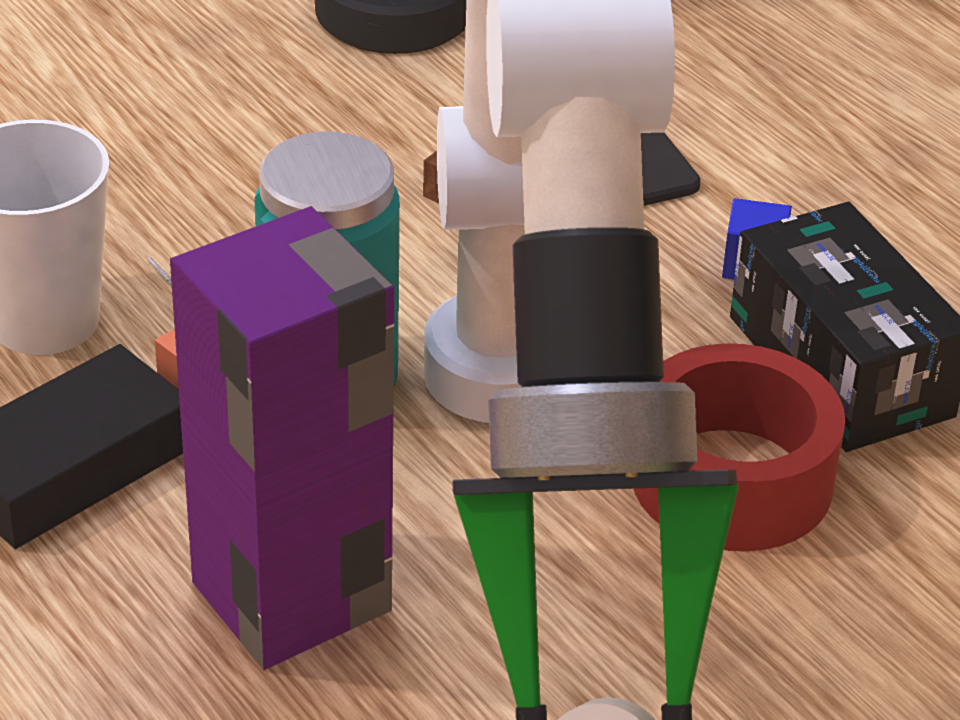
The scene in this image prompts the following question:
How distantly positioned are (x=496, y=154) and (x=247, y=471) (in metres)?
0.22

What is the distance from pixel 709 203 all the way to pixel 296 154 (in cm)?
31.2

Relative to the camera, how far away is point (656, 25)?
90.5cm

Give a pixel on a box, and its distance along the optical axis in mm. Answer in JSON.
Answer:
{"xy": [83, 441], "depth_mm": 1188}

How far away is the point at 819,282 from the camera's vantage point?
1257 mm

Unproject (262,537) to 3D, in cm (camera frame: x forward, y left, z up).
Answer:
(106.4, 9.7, -7.9)

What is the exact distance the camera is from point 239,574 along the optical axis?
109.9 centimetres

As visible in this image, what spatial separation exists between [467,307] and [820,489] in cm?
20.3

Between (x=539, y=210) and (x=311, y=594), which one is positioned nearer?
(x=539, y=210)

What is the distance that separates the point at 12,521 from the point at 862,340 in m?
0.44

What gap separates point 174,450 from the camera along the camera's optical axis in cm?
122.4

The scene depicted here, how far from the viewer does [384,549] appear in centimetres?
112.0

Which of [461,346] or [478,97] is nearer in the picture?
[478,97]

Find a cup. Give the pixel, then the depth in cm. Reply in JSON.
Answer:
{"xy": [52, 238], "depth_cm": 122.8}

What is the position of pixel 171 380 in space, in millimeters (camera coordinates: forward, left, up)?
(1233, 159, -11)

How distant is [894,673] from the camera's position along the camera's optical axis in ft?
3.71

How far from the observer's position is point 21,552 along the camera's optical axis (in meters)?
1.17

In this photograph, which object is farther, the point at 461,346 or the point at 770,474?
the point at 461,346

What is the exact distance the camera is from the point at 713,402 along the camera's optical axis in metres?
1.24
